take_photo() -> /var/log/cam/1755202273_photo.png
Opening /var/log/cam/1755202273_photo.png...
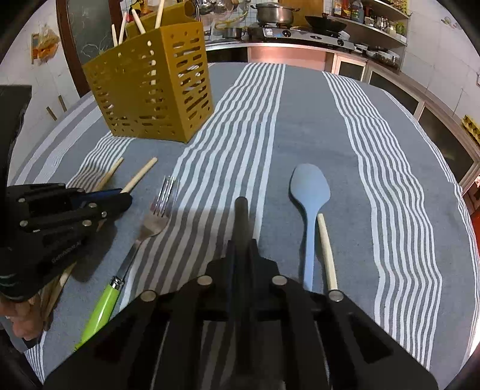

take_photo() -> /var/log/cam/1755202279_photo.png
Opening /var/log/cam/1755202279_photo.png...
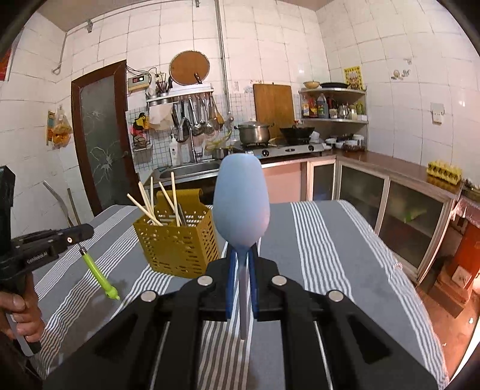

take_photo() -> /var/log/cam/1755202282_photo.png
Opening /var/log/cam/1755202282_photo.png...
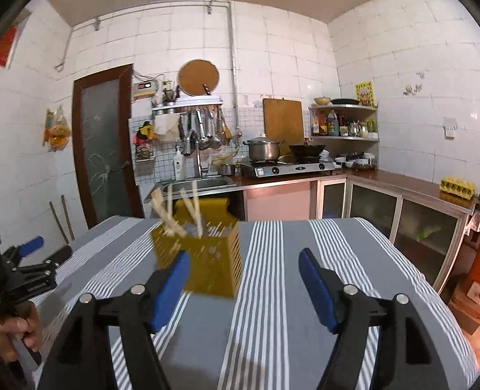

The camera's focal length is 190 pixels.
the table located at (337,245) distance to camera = 17.5 inches
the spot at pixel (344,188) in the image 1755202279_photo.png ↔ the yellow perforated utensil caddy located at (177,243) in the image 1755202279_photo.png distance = 59.8 inches
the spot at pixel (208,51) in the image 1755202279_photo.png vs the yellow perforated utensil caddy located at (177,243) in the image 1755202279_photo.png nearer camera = The yellow perforated utensil caddy located at (177,243) in the image 1755202279_photo.png
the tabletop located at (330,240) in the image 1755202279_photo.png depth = 15.8 inches
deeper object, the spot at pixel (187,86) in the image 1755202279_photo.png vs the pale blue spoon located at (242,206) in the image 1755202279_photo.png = The spot at pixel (187,86) in the image 1755202279_photo.png
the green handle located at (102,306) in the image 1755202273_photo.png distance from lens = 3.4 inches
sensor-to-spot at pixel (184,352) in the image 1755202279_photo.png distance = 1.6 inches
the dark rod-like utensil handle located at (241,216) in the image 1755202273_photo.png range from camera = 5.2 inches
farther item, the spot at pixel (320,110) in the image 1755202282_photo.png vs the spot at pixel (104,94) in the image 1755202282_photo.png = The spot at pixel (320,110) in the image 1755202282_photo.png
